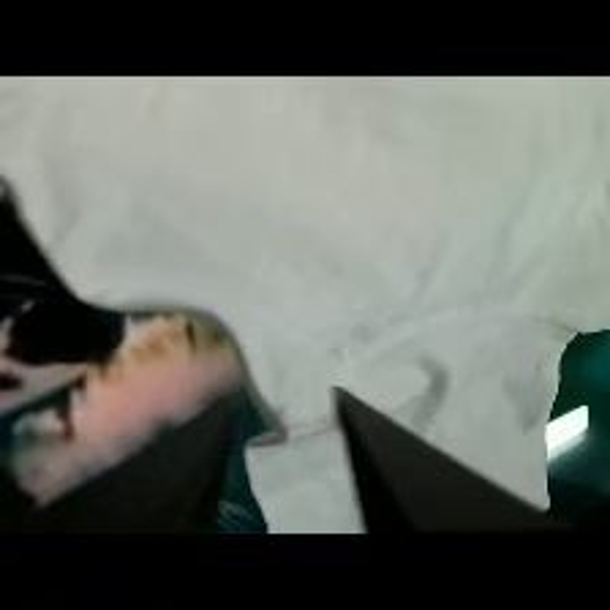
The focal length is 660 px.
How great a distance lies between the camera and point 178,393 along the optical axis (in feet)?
0.91

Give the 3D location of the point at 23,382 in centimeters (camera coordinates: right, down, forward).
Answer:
(-9.7, 2.5, 24.2)

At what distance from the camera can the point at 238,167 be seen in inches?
10.43

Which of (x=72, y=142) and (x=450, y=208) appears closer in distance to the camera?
(x=72, y=142)

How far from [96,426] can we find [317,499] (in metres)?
0.11

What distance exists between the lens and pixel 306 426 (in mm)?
302

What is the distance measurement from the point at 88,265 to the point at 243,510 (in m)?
0.13

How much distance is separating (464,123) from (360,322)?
0.12 metres

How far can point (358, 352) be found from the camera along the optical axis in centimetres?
31.1

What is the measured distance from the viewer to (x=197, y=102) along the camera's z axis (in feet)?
0.83

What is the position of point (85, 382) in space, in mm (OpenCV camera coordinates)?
(-78, 26, 255)

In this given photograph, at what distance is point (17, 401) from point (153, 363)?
5.4cm

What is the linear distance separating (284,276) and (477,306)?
0.12m

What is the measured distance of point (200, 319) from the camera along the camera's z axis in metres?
0.28

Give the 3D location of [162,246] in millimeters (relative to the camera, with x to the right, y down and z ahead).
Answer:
(-48, -27, 256)

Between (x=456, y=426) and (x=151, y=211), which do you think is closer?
(x=151, y=211)

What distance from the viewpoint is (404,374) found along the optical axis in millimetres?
327

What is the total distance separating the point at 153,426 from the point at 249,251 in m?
0.08

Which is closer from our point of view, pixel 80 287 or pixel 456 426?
pixel 80 287

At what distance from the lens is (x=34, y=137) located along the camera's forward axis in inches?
8.91

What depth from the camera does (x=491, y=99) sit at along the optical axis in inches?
13.28
